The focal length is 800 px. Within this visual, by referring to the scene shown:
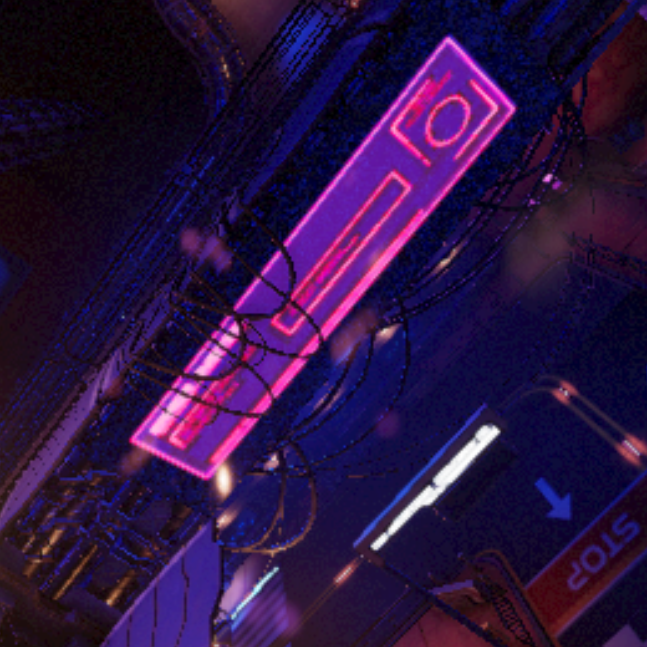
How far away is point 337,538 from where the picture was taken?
132 ft

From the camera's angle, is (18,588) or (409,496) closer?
(18,588)

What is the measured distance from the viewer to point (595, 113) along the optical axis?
43465mm

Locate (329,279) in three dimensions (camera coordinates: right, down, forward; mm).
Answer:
(34, -985, 20141)

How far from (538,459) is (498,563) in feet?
15.4

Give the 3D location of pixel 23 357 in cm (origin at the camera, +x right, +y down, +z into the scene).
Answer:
(-2161, 252, 5481)

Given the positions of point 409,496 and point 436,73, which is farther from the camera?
point 409,496

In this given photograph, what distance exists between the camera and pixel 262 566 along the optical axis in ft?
148

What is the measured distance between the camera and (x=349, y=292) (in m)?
20.5

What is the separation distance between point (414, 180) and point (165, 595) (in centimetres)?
1132

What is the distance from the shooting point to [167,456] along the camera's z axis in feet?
67.8

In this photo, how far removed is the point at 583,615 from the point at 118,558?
14.0m

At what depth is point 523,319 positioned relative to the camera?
3983 cm

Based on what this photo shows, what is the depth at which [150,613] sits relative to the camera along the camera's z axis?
1402 centimetres

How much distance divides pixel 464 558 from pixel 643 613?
7.29 metres

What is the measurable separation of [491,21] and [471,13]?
1.78 ft

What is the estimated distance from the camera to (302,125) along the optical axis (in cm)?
1471

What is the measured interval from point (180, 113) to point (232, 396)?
4527 cm

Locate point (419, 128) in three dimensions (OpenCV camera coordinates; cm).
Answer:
(206, -438, 1929)

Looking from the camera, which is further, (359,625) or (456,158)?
(359,625)

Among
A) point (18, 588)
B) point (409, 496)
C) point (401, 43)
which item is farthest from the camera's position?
point (409, 496)

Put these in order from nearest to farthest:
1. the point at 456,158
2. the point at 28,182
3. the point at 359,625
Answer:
the point at 456,158, the point at 359,625, the point at 28,182

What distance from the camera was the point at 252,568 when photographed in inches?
1814
